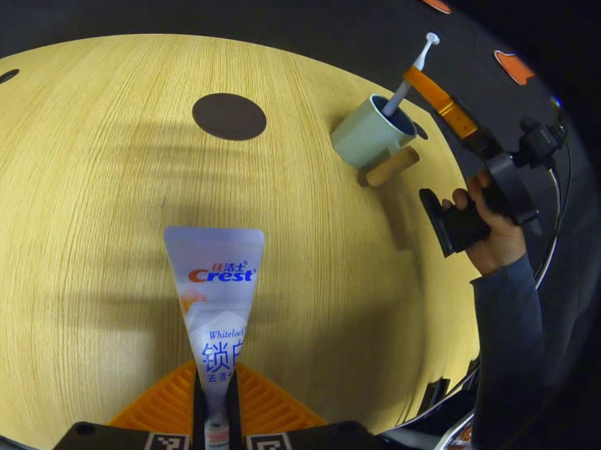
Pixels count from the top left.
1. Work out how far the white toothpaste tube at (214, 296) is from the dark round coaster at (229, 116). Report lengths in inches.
9.6
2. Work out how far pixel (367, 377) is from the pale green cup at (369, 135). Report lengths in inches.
11.8
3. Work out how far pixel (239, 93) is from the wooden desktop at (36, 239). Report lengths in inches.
11.9
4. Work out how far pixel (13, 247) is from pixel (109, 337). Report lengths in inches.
5.1
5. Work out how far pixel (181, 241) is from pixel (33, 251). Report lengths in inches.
6.4
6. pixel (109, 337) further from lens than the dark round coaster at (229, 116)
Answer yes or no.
No
